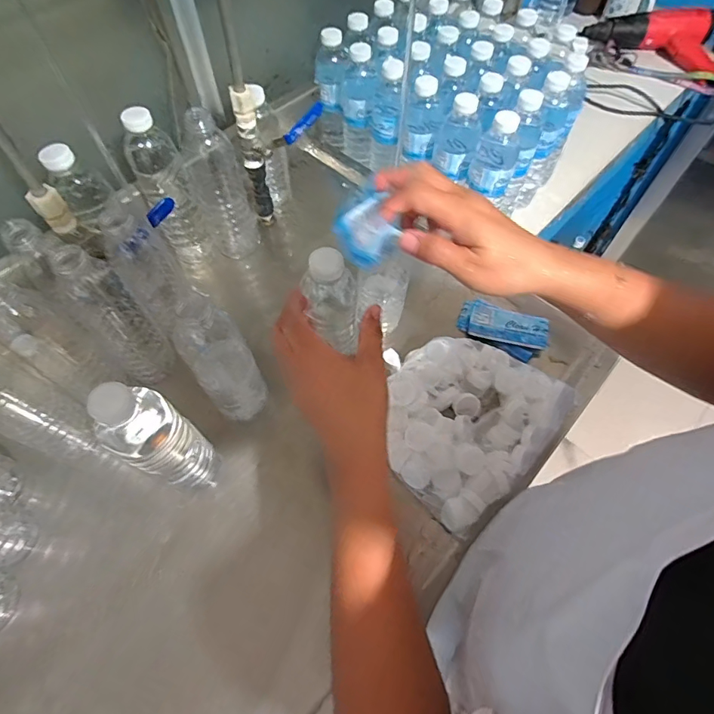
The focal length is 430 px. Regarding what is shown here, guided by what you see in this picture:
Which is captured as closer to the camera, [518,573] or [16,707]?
[518,573]

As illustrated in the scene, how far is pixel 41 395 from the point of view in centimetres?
45.5

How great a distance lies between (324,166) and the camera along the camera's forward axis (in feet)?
2.490

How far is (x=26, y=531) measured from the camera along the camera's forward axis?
47.6cm

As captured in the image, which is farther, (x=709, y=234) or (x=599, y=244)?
(x=709, y=234)

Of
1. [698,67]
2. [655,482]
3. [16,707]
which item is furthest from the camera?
[698,67]

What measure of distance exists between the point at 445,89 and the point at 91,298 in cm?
56.6

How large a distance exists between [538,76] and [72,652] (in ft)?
3.061

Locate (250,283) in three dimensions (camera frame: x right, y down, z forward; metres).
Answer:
(-0.169, -0.116, 0.685)

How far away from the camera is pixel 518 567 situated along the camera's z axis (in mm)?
287

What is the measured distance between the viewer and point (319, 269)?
0.382 m

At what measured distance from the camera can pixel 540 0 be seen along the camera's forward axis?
101.5cm

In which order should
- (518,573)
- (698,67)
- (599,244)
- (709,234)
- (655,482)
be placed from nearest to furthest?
1. (655,482)
2. (518,573)
3. (698,67)
4. (599,244)
5. (709,234)

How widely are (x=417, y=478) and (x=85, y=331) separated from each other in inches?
15.08

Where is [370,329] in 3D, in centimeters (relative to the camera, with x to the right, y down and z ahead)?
(1.0, -2.2, 34.4)

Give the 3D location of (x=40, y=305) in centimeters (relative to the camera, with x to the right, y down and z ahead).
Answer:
(-29.6, -4.8, 40.5)

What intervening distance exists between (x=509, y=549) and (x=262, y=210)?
0.569m

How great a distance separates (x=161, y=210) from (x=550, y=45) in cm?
60.6

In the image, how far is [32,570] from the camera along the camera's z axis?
464 millimetres

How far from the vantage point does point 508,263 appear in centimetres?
30.5

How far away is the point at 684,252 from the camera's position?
6.113 ft

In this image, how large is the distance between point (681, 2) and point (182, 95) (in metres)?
1.157
